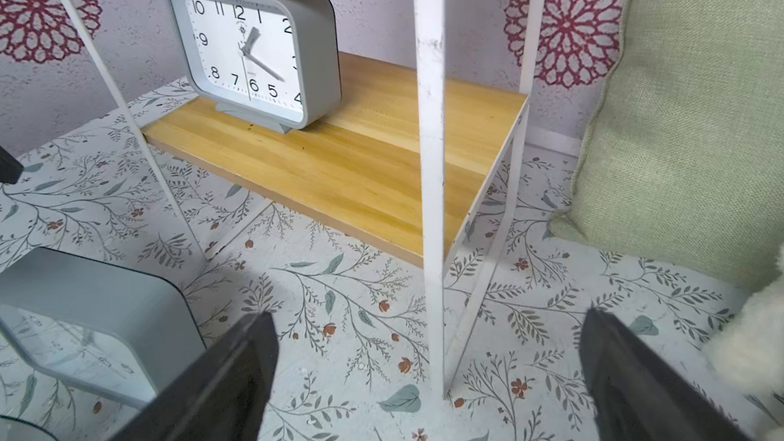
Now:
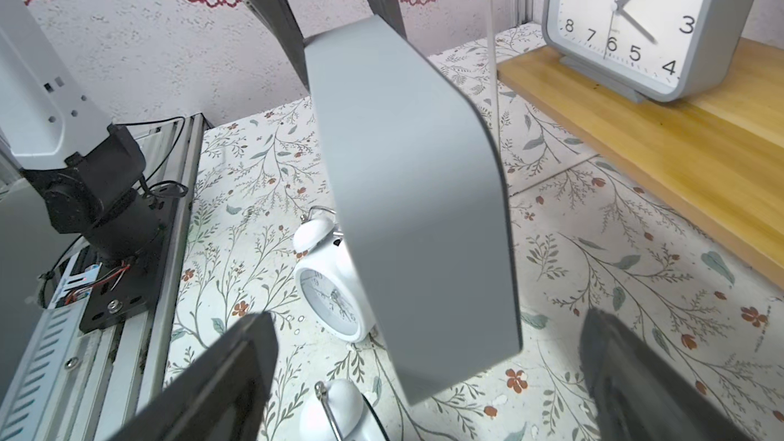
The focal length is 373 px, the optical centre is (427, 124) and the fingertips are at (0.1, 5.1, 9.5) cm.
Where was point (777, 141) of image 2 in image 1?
[380, 137]
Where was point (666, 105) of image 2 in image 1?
[307, 130]
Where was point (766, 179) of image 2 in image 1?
[372, 170]
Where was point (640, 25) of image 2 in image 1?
[267, 67]
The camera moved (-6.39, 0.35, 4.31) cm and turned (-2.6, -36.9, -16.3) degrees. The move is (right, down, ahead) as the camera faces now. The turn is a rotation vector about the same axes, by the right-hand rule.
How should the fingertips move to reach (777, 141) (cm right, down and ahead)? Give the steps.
Match in image 1: (380, 137)
Lens distortion: small
With the camera's turn undone = (380, 137) rotated by (2.6, 36.9, 16.3) degrees = (637, 143)
Shift in x = 637 − 777 = -140 px
Pixels from centre = 637 − 427 = 210 px
Depth = (focal length × move right − pixels from centre × move ahead) / shift = (373 × (-6.39) − 210 × 4.31) / (-140) = (-2383.47 − 905.1) / (-140) = -3288.57 / (-140) = 23.5 cm
Right of the camera = (x − centre x) × depth / focal length = (777 − 427) × 23.5 / 373 = 22.1 cm
Down from the camera = (y − centre y) × depth / focal length = (141 − 124) × 23.5 / 373 = 1.1 cm
From the fingertips = (right, down, depth) − fingertips = (22.1, 1.1, 23.5) − (0.1, 5.1, 9.5) = (22.0, -4.0, 14.0) cm
Between the fingers? no
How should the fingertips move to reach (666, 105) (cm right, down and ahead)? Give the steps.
Match in image 1: (307, 130)
Lens distortion: small
With the camera's turn undone = (307, 130) rotated by (2.6, 36.9, 16.3) degrees = (558, 114)
Shift in x = 558 − 666 = -108 px
Pixels from centre = 558 − 427 = 131 px
Depth = (focal length × move right − pixels from centre × move ahead) / shift = (373 × (-6.39) − 131 × 4.31) / (-108) = (-2383.47 − 564.61) / (-108) = -2948.08 / (-108) = 27.3 cm
Right of the camera = (x − centre x) × depth / focal length = (666 − 427) × 27.3 / 373 = 17.5 cm
Down from the camera = (y − centre y) × depth / focal length = (105 − 124) × 27.3 / 373 = -1.4 cm
From the fingertips = (right, down, depth) − fingertips = (17.5, -1.4, 27.3) − (0.1, 5.1, 9.5) = (17.4, -6.5, 17.8) cm
Between the fingers? no
